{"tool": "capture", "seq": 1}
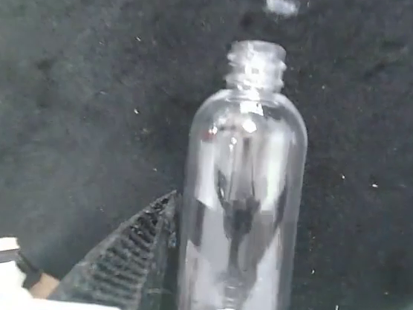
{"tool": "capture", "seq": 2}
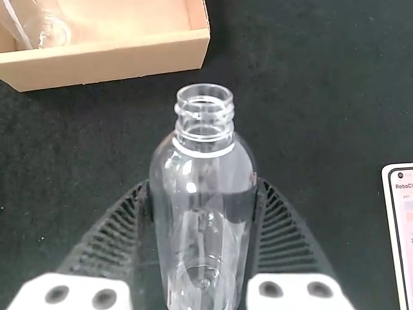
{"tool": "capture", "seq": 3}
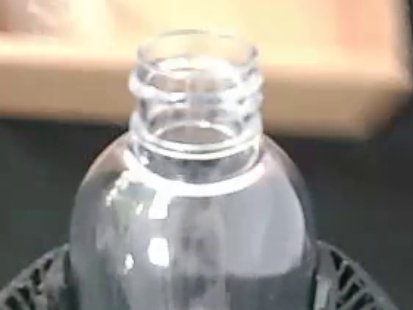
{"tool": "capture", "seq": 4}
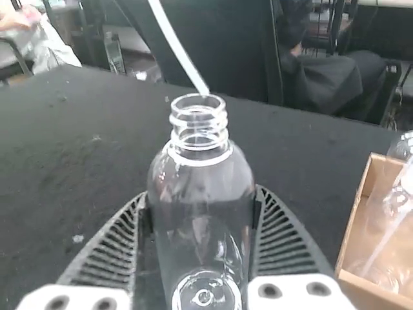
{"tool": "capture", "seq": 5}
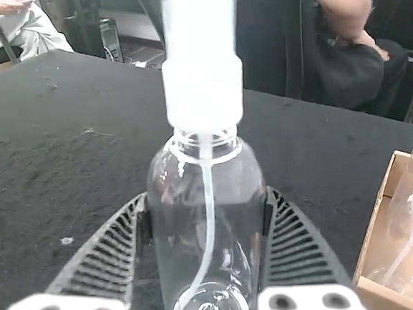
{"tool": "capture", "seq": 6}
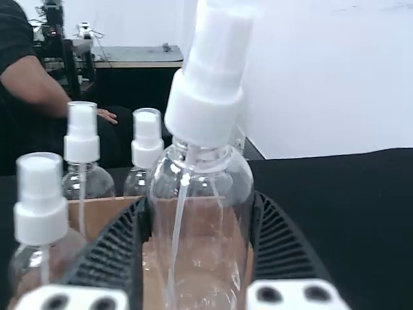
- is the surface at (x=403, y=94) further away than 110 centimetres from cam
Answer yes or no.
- no
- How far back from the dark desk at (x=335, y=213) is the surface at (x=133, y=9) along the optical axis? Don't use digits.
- one hundred thirty-nine centimetres
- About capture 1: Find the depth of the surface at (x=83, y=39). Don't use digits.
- sixteen centimetres
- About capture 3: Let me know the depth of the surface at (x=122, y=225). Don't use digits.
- eleven centimetres
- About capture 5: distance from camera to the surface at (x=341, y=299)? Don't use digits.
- eight centimetres
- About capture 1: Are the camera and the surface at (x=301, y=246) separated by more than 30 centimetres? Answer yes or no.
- no
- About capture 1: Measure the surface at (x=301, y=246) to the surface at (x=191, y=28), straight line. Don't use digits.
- eleven centimetres
